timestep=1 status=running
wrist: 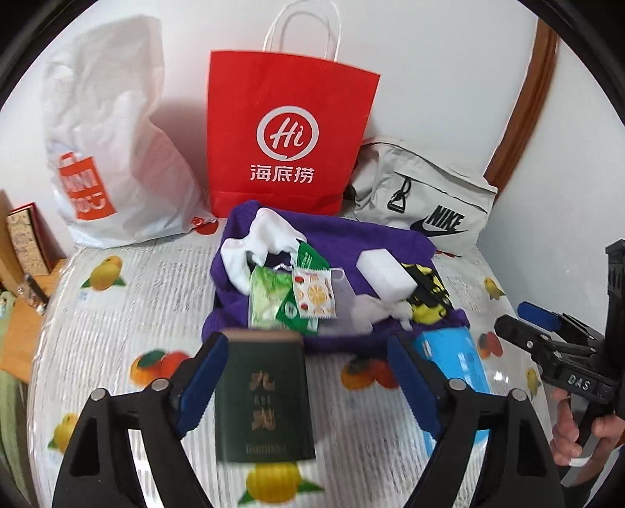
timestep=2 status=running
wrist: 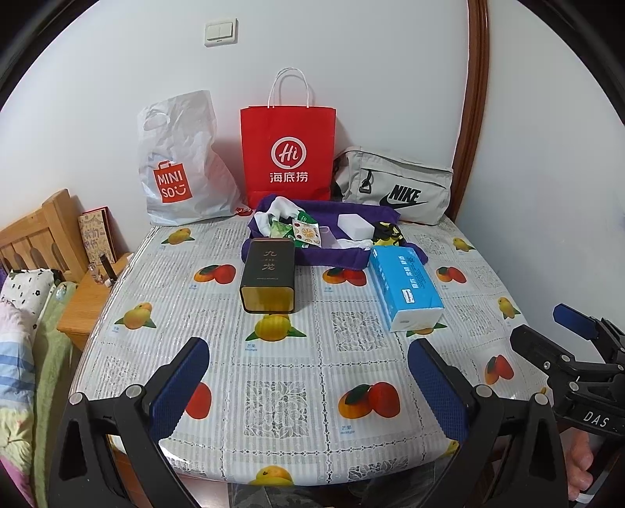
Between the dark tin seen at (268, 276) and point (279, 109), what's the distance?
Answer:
0.398 m
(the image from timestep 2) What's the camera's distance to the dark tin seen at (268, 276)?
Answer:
Roughly 0.350 m.
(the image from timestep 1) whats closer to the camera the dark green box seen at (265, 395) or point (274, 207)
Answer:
Pretty sure it's the dark green box seen at (265, 395).
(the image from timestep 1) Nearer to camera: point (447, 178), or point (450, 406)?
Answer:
Point (450, 406) is the nearer one.
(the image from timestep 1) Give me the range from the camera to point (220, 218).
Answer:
It's 0.388 m away.
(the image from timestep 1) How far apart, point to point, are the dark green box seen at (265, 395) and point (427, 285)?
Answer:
roughly 0.269 m
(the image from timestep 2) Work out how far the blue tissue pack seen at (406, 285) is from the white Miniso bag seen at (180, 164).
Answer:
roughly 0.504 m
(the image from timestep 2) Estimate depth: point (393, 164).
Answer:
That's 0.569 m.
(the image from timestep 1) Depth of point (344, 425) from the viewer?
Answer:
Close to 0.220 m.
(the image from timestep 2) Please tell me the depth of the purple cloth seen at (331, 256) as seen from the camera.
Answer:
It's about 0.454 m away.
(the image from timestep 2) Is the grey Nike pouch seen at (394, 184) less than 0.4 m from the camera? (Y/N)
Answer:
N.
